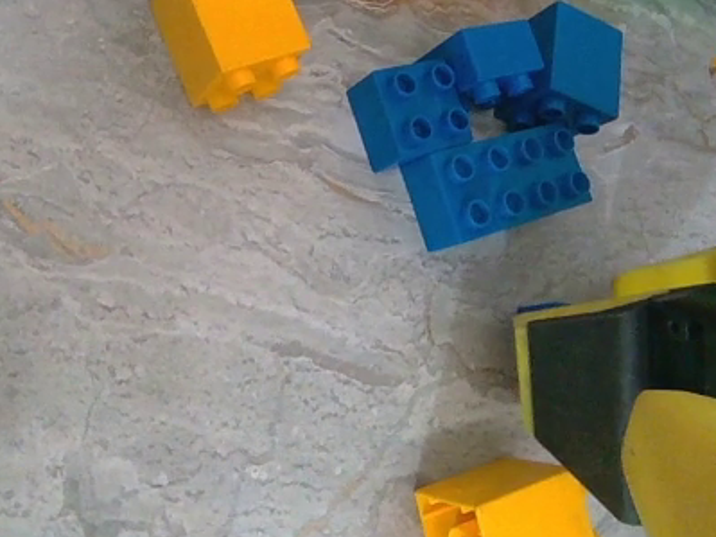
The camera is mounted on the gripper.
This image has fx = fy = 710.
[request] Which half of the picture (left or right) would you mask so that the yellow brick at x=232, y=31 disappears? Format: JSON
[reply] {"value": "left"}
[request] Is it wrong to say the yellow brick at x=232, y=31 isn't to the right of the blue brick at x=476, y=191? Format: JSON
[reply] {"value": "no"}
[request] Which way should the yellow cube at x=508, y=528 slide to get closer to the centre of the photo, right or left? Format: JSON
[reply] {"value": "left"}
[request] If the gripper swept sideways toward the blue brick at x=476, y=191, which of its sides, right or left, would the gripper reach last, as seen from the camera? Format: JSON
[reply] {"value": "right"}
[request] Which way, left or right, would I slide the gripper in a photo edit to move it toward the yellow cube at x=508, y=528? Format: JSON
[reply] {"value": "right"}
